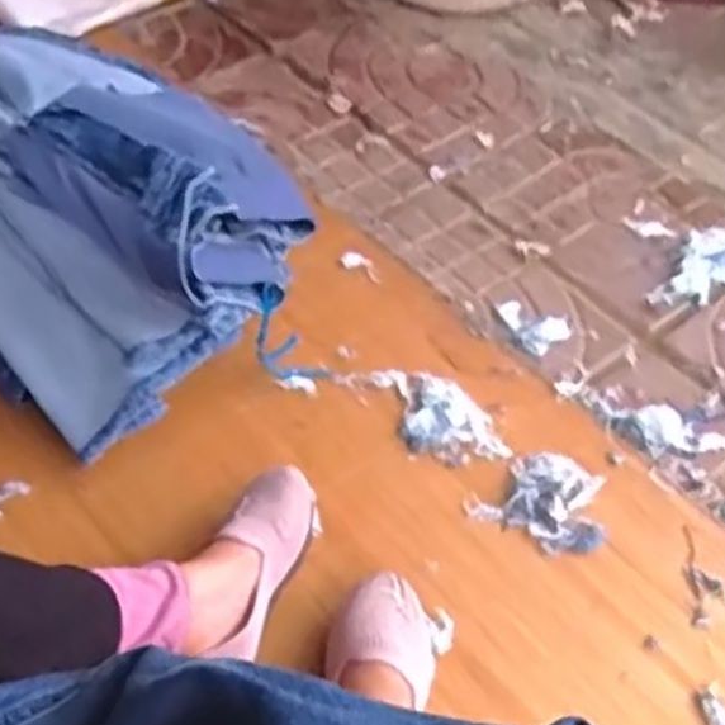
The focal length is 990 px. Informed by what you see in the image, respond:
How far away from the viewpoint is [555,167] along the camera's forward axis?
1382 mm

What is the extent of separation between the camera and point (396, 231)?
1246 mm

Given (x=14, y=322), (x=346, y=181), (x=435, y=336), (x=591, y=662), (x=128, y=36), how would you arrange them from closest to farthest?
(x=591, y=662) < (x=14, y=322) < (x=435, y=336) < (x=346, y=181) < (x=128, y=36)

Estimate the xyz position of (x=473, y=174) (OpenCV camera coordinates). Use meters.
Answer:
(0.132, -0.228, 1.366)

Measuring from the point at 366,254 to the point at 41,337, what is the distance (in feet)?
1.361

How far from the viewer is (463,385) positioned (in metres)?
1.050

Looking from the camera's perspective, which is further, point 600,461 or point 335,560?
point 600,461

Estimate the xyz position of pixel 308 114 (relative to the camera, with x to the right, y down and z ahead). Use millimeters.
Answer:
(-82, -326, 1439)

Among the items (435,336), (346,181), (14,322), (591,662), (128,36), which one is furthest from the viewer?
(128,36)

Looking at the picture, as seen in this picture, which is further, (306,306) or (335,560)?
(306,306)

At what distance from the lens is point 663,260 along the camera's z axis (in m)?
1.286

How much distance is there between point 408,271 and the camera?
3.919 ft

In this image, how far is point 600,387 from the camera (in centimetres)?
110.5

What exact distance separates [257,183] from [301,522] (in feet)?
1.153

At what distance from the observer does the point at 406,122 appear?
1.447 m

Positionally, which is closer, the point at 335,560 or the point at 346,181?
the point at 335,560

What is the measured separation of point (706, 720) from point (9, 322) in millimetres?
718

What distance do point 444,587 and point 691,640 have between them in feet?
0.721

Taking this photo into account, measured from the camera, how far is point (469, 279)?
3.921 feet

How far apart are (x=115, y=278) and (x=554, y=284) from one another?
1.697 ft

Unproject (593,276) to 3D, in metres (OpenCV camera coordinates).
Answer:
(0.259, -0.088, 1.235)

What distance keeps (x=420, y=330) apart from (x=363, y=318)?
0.205 feet

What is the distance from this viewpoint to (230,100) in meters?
1.449
